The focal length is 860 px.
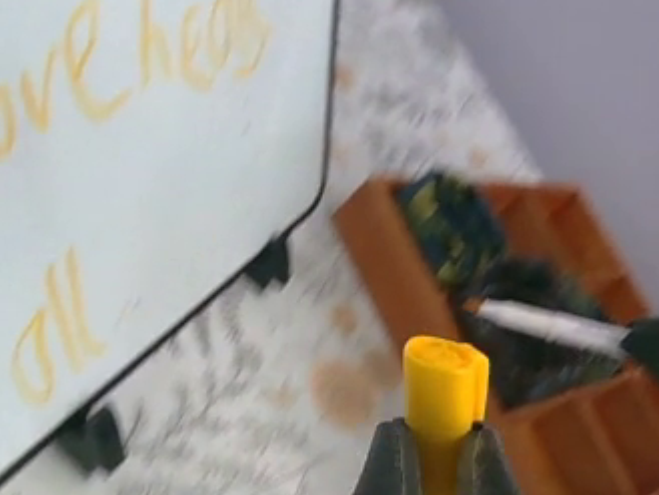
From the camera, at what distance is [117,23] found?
32.6 cm

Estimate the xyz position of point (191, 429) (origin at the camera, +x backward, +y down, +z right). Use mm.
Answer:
(-427, 89, -66)

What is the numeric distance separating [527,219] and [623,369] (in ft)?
0.465

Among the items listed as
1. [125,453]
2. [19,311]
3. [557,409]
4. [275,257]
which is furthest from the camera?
[557,409]

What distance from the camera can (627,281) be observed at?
0.693m

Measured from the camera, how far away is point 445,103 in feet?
2.542

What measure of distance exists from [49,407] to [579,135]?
0.633 metres

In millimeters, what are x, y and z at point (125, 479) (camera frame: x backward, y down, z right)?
(-391, 104, -89)

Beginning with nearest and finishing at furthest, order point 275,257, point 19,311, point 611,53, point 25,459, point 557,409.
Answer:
point 19,311
point 25,459
point 275,257
point 557,409
point 611,53

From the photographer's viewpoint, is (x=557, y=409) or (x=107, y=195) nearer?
(x=107, y=195)

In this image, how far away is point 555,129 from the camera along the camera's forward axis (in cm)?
86.1

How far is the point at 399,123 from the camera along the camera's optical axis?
70.9 cm

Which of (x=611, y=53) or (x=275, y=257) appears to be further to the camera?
(x=611, y=53)

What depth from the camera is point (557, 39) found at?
2.791 feet

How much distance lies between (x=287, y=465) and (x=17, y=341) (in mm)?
169

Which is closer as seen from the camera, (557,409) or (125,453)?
(125,453)

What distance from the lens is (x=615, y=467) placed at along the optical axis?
535mm

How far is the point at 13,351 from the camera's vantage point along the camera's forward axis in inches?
12.80

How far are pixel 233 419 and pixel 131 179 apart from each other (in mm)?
144

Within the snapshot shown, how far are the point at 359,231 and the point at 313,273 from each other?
0.043 metres

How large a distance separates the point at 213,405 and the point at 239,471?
0.037 m

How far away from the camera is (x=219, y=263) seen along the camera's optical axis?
0.444 meters

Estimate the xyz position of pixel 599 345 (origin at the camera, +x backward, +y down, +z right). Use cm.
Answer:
(-33.3, 3.9, 10.9)
